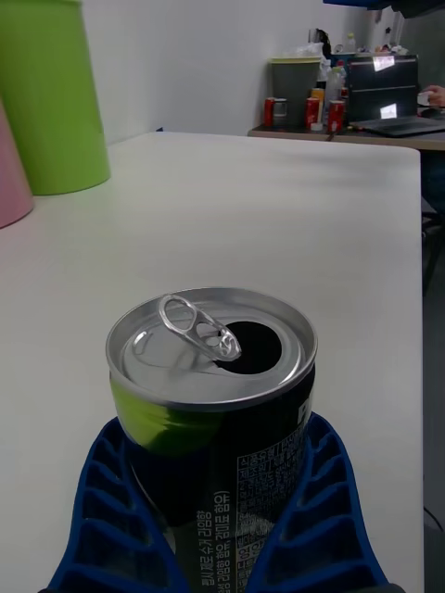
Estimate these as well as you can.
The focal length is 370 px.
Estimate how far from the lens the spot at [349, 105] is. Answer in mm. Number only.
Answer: 1432
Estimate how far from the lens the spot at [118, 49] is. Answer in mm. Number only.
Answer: 723
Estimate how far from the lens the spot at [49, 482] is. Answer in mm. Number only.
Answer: 174
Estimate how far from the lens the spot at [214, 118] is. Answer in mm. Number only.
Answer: 1132
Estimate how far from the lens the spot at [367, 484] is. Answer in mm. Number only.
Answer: 168
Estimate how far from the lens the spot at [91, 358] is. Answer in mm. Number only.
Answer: 243
